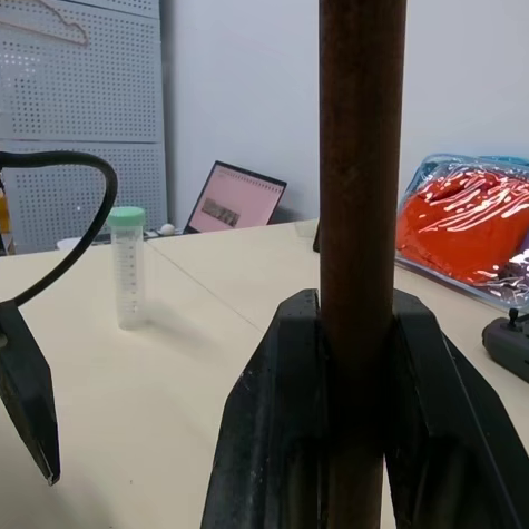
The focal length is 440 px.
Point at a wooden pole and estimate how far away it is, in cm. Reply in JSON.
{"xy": [363, 160], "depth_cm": 6.5}
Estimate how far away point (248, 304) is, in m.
0.522
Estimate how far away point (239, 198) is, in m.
1.152
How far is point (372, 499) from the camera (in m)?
0.082
